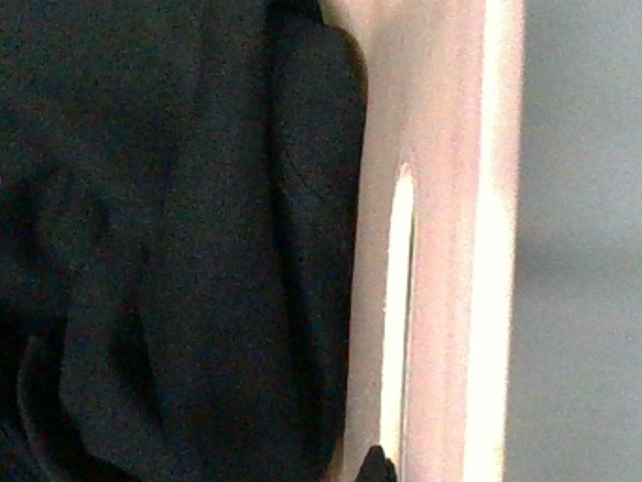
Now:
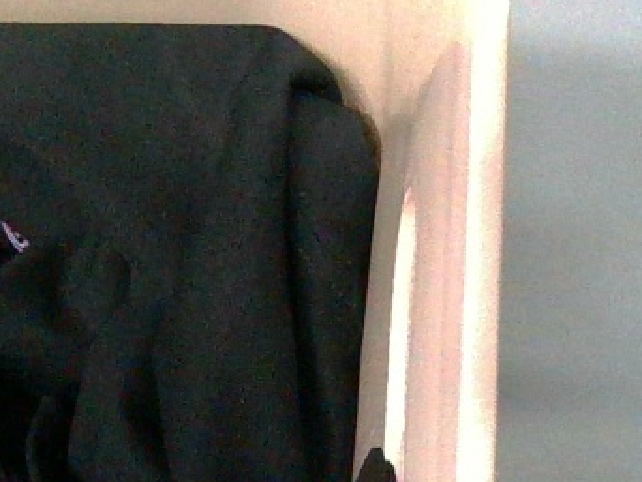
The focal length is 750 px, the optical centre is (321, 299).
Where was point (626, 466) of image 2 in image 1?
out of view
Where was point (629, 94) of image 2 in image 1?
out of view
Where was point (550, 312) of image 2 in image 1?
out of view
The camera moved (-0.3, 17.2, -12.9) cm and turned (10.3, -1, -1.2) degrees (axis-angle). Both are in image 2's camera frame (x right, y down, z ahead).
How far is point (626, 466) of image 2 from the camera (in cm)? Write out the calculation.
Same point in image 1: out of view, so can't triangulate
Estimated depth ≈ 38.3 cm
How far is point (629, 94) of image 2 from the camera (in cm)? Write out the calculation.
Same point in image 1: out of view, so can't triangulate
Estimated depth ≈ 41.9 cm
